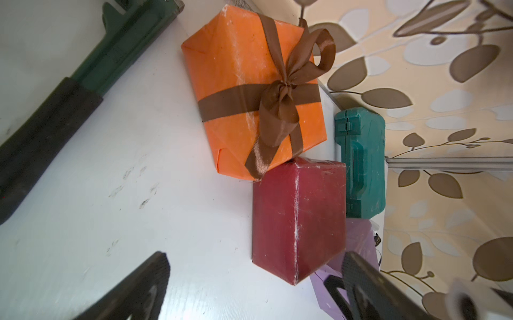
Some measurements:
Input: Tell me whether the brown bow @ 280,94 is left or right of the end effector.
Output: right
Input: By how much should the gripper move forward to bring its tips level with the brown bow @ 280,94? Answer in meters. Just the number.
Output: 0.106
